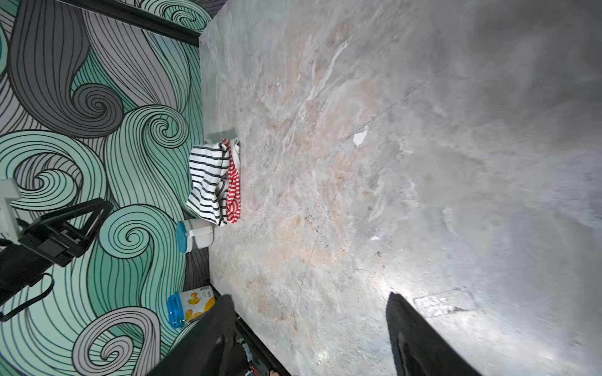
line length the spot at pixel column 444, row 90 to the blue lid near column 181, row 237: 666 millimeters
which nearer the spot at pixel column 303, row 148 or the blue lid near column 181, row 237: the spot at pixel column 303, row 148
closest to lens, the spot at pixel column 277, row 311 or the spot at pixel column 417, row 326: the spot at pixel column 417, row 326
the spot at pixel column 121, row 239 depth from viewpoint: 577 millimeters
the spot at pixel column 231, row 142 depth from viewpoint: 478 millimeters
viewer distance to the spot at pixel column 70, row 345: 526 millimeters
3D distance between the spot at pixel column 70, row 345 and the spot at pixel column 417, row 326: 842 millimeters
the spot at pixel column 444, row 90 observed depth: 189 millimeters
